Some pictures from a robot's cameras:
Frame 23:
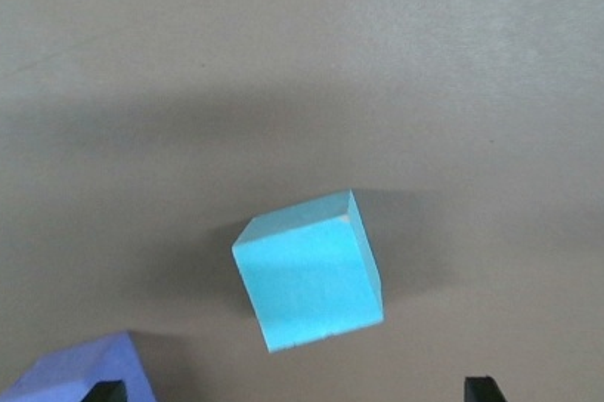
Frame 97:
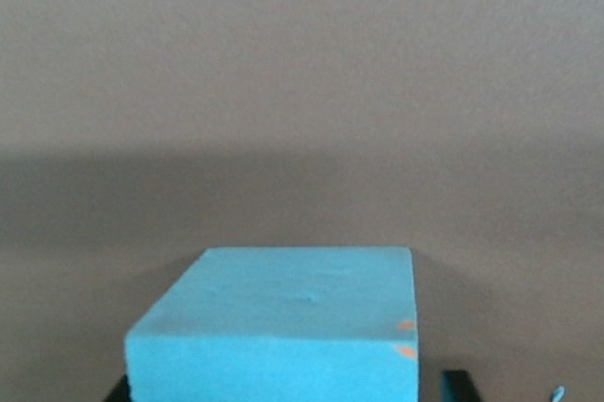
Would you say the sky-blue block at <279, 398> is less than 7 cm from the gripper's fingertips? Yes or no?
yes

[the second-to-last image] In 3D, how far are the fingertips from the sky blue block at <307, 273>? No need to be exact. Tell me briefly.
approx 12 cm

